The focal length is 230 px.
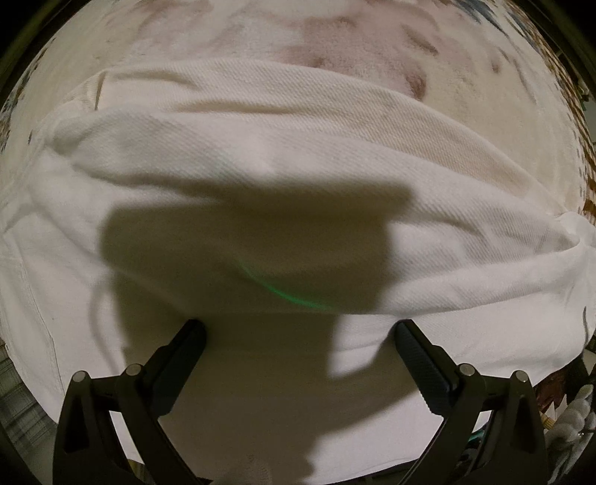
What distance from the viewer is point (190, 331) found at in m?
0.089

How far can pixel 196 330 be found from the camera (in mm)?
93

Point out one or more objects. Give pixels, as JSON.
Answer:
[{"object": "plush patterned blanket", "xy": [357, 49]}, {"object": "white pants", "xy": [282, 157]}]
